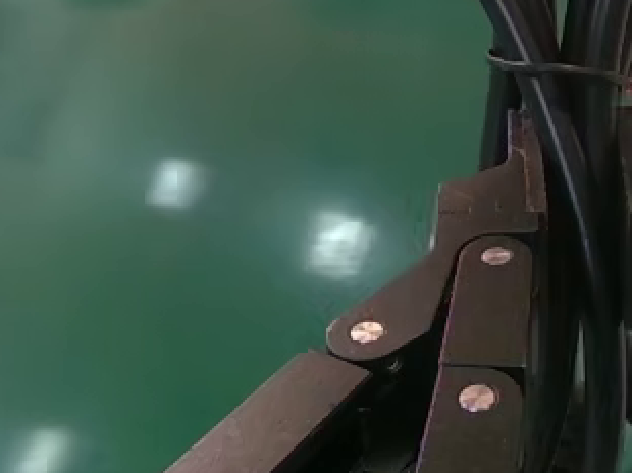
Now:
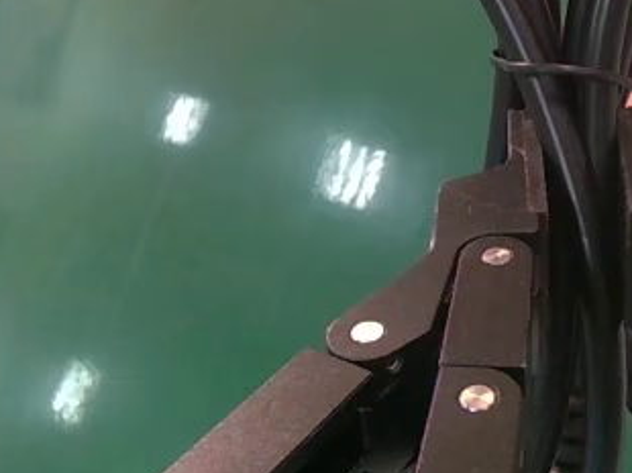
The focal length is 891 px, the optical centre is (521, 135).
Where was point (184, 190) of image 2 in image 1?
[171, 254]
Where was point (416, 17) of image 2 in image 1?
[414, 94]
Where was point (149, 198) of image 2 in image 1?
[137, 261]
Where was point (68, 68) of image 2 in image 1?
[65, 128]
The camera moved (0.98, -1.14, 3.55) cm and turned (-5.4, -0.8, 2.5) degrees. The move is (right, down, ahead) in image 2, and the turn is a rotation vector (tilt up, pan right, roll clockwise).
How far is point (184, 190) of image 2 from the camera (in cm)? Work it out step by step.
Match in image 1: (171, 254)
Lens distortion: small
With the camera's turn undone = (171, 254) rotated by (5.4, 0.8, -2.5) degrees = (192, 184)
Disparity in x = 192 - 184 = 8 px, too small to triangulate
Depth by eye ≈ 197.2 cm
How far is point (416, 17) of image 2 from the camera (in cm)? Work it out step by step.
Match in image 1: (414, 94)
Lens distortion: small
With the camera's turn undone = (414, 94) rotated by (5.4, 0.8, -2.5) degrees = (422, 14)
Disparity in x = 422 - 416 = 6 px, too small to triangulate
Depth by eye ≈ 177.4 cm
